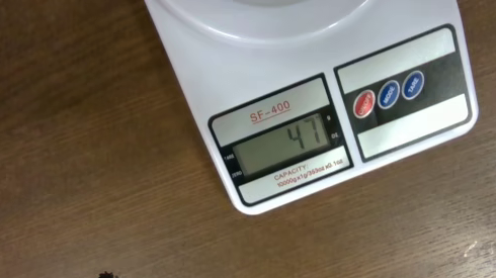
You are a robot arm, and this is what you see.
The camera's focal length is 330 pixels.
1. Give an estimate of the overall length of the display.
about 5.2 centimetres
